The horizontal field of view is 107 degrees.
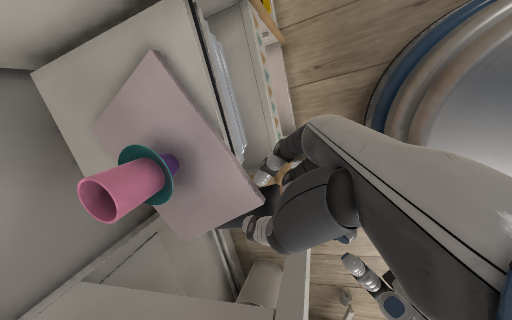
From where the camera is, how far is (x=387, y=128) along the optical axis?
0.485 meters

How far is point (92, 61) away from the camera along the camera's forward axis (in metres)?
0.296

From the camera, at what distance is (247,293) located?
846 millimetres

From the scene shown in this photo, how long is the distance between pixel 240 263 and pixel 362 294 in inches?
24.67

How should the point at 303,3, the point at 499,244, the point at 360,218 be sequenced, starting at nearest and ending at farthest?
the point at 499,244 < the point at 360,218 < the point at 303,3

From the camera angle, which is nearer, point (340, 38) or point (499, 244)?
point (499, 244)

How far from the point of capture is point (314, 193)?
10.2 cm

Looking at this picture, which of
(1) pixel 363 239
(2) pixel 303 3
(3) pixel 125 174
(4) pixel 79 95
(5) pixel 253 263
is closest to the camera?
(3) pixel 125 174

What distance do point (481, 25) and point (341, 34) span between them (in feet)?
1.071

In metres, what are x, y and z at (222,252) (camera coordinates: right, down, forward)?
(-0.156, 0.431, 0.889)

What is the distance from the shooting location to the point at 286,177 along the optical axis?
0.223m

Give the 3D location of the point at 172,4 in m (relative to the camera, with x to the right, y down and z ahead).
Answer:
(-0.102, -0.191, 0.234)

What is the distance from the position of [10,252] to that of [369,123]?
0.845m

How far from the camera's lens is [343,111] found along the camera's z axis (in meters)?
0.677

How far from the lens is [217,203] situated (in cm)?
30.2

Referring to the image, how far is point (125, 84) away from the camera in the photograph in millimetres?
275

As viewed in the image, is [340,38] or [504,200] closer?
[504,200]

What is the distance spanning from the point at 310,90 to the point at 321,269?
0.837m

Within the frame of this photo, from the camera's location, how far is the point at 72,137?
0.369 m

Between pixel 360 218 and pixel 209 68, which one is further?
pixel 209 68

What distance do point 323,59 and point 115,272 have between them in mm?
839

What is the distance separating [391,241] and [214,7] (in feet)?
1.315

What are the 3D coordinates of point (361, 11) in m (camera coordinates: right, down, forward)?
(0.316, -0.445, 0.572)
